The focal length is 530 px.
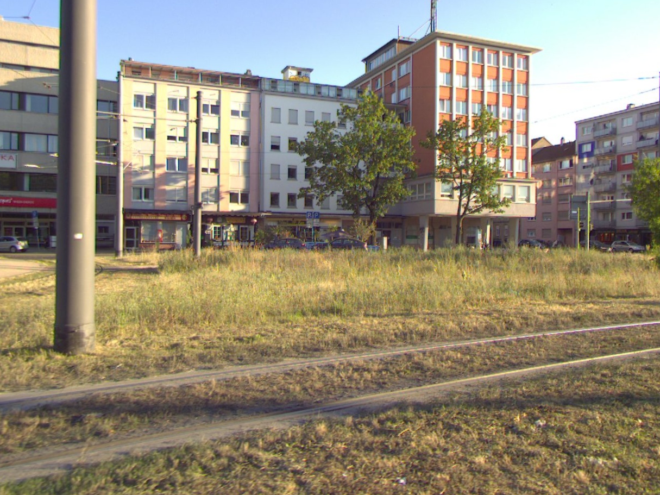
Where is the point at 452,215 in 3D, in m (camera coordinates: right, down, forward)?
(13.85, -3.53, 61.40)

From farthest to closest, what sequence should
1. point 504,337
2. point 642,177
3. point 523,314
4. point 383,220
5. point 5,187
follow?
point 383,220 > point 5,187 > point 642,177 > point 523,314 > point 504,337

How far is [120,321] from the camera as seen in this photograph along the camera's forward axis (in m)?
7.74

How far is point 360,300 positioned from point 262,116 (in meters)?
48.3

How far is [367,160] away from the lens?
50330 millimetres

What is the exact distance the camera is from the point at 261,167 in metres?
56.7

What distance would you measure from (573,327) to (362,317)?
3316 mm

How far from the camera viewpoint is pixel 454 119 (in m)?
58.6

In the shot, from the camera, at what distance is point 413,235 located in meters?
64.4

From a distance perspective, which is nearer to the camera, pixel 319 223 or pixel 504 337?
pixel 504 337

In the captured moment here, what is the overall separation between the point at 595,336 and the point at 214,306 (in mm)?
6110

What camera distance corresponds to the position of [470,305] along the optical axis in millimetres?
11012

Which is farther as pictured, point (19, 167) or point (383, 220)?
point (383, 220)

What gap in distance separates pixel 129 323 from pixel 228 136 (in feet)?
178

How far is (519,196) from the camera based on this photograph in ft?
204

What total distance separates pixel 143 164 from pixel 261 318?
155 feet

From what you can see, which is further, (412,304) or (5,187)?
(5,187)

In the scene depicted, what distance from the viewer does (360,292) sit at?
12.8 metres

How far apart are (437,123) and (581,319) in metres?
44.8

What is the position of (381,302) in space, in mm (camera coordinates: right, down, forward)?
(1026, 1074, 10954)

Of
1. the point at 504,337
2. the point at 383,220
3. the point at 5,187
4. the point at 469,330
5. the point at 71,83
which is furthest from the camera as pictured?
the point at 383,220

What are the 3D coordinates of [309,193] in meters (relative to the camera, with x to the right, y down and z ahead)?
(-1.97, -5.01, 51.14)

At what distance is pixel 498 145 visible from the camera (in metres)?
52.4
